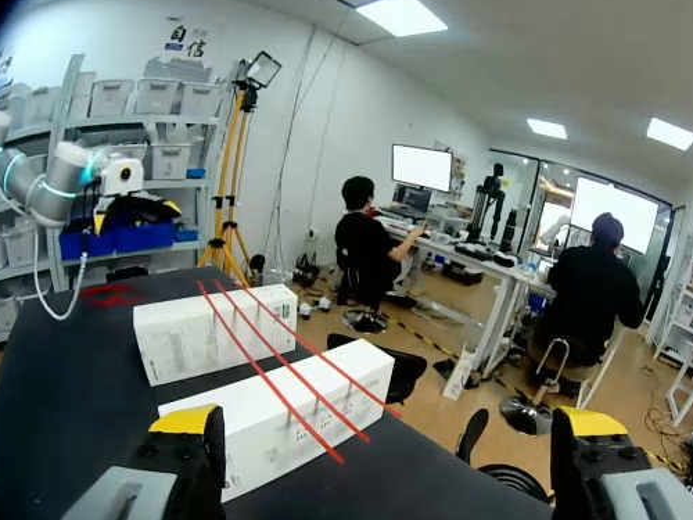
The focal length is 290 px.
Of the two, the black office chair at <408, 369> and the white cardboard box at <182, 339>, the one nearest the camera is the white cardboard box.
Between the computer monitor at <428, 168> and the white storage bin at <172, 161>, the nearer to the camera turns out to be the white storage bin.
